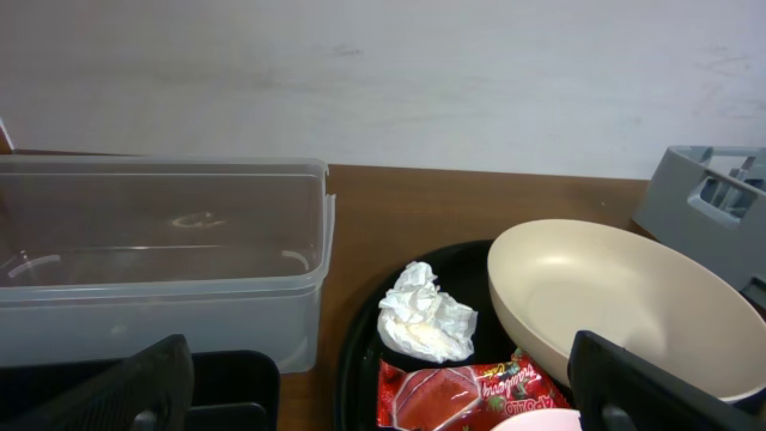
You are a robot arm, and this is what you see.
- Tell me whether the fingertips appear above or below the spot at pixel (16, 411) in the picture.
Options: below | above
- above
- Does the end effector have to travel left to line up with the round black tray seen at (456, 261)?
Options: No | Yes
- No
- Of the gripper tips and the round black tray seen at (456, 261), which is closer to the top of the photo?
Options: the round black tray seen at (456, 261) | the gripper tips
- the round black tray seen at (456, 261)
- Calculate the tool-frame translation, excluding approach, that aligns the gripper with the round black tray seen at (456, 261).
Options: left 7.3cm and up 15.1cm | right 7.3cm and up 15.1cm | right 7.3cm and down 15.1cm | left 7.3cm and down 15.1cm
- right 7.3cm and down 15.1cm
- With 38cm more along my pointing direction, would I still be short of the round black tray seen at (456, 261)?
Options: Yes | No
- No
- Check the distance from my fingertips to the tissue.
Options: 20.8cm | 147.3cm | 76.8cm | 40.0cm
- 20.8cm
